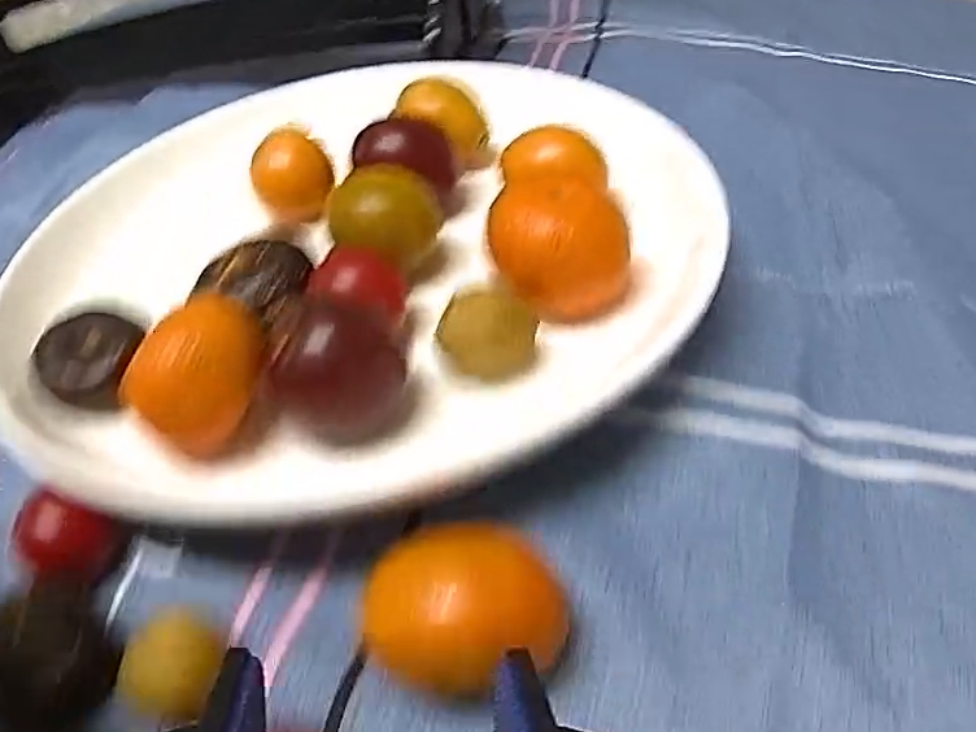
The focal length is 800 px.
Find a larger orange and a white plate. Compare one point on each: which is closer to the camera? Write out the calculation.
Larger orange: pixel (553, 232), depth ≈ 21.6 cm
White plate: pixel (134, 239), depth ≈ 31.4 cm
Compare the depths: 21.6 < 31.4
Closer to the camera: larger orange
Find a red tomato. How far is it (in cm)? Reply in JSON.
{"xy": [55, 537], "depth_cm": 19.8}
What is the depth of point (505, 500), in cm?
20.3
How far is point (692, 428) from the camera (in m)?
0.205
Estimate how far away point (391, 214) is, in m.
0.244
